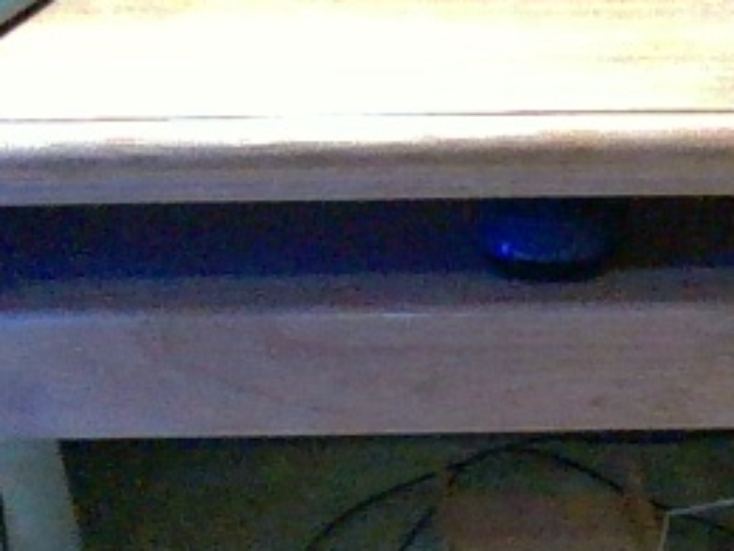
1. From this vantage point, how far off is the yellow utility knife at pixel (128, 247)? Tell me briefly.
This photo doesn't show any yellow utility knife.
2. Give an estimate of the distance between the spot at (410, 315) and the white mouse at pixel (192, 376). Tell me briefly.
No white mouse in view, so I can't say.
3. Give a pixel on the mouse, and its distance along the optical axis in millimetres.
(551, 244), 362 millimetres
